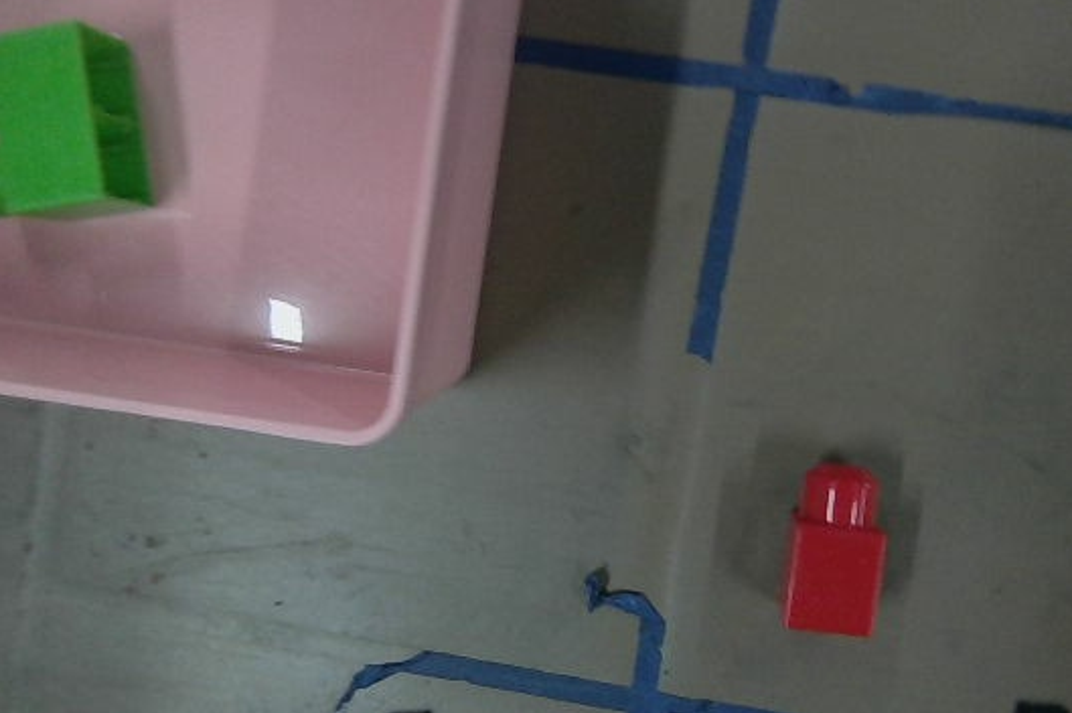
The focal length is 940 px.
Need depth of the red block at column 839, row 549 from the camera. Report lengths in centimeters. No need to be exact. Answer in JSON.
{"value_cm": 32}
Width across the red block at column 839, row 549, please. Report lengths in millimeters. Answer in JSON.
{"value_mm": 31}
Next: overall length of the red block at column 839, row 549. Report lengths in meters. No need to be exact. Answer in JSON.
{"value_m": 0.06}
